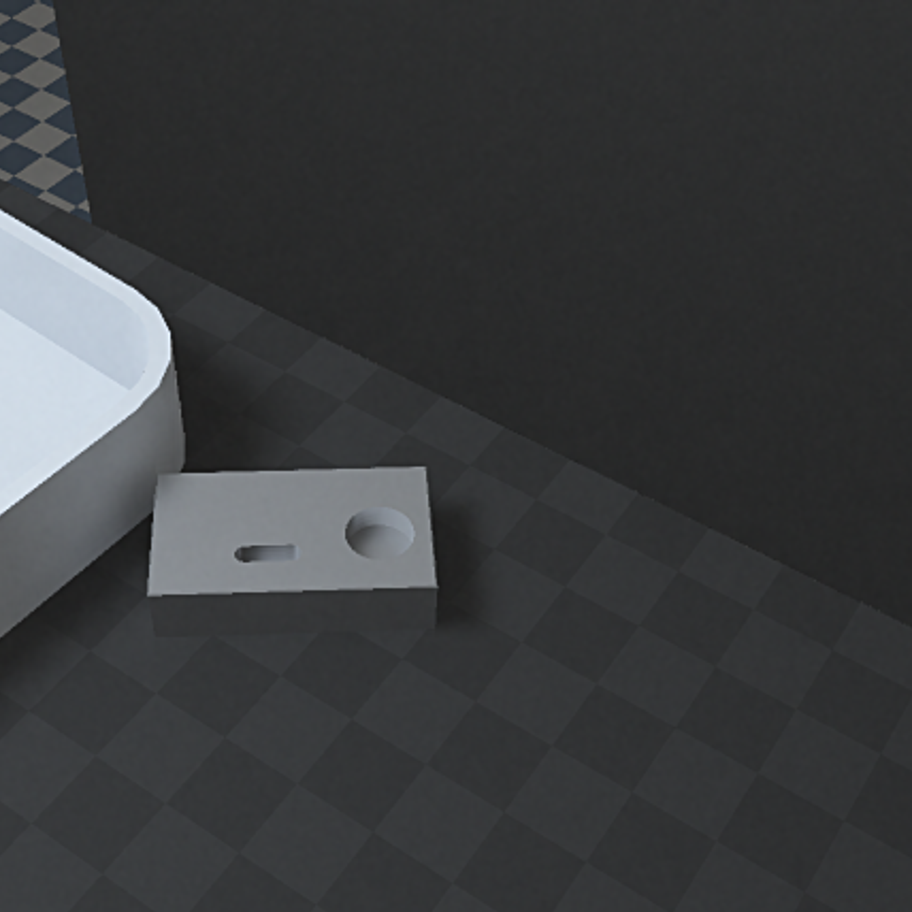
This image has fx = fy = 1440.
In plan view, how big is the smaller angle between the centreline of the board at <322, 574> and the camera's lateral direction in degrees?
5 degrees
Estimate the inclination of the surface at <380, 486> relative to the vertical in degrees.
90 degrees
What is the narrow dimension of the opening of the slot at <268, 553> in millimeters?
6 mm
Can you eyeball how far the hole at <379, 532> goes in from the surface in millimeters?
8 mm
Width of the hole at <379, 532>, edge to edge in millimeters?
19 mm
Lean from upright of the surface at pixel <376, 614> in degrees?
0 degrees
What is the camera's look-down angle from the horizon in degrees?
47 degrees
